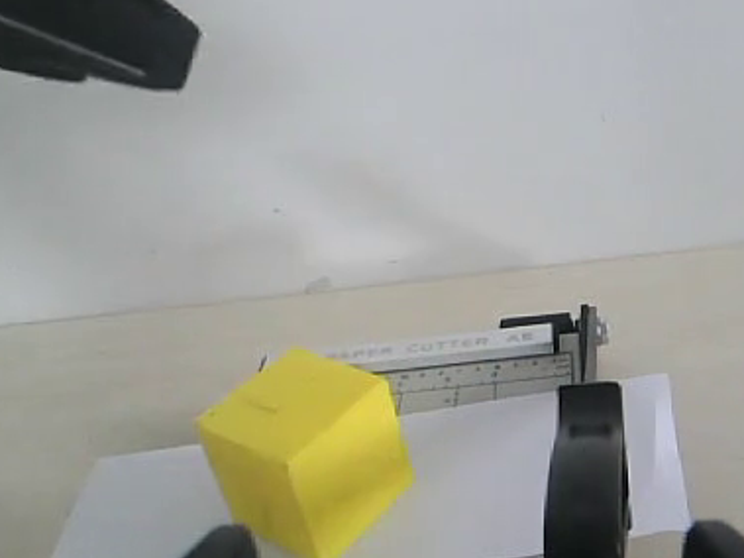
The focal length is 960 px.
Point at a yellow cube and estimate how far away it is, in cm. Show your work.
Position in the image: (307, 452)
Opposite edges: (244, 385), (377, 518)
Size in pixels = sqrt((377 - 244)^2 + (518 - 385)^2) = 188 px
Physical size ≈ 8.2 cm
Depth = focal length * physical size / size in pixels = 960 * 8.2 / 188 = 41.9 cm
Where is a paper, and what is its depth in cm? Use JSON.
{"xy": [472, 509], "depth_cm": 42.3}
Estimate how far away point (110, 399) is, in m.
0.617
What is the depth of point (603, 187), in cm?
62.4
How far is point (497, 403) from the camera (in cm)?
48.1
